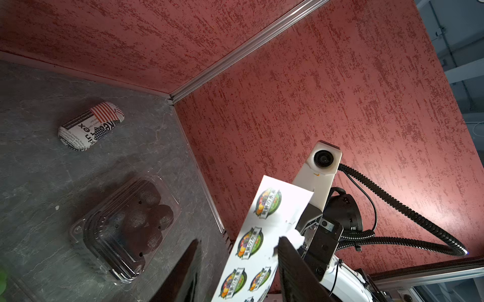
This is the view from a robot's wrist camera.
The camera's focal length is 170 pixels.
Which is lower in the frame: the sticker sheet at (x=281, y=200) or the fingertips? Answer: The fingertips.
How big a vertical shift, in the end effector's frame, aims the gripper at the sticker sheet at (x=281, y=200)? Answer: Up by 0.9 cm.
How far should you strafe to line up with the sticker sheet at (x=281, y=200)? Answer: Right by 2.7 cm.
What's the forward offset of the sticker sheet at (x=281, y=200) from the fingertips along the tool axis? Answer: 2.4 cm.
